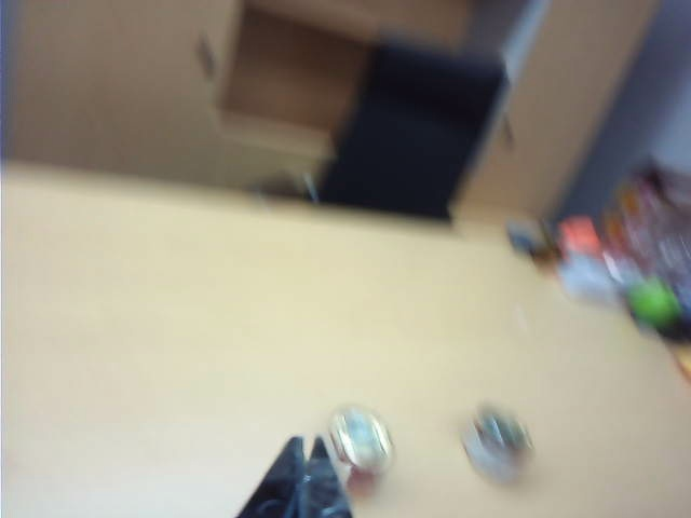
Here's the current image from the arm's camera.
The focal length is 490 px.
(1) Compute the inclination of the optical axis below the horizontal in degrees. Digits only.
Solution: 23
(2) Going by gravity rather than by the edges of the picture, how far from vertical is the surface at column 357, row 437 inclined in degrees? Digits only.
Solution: 87
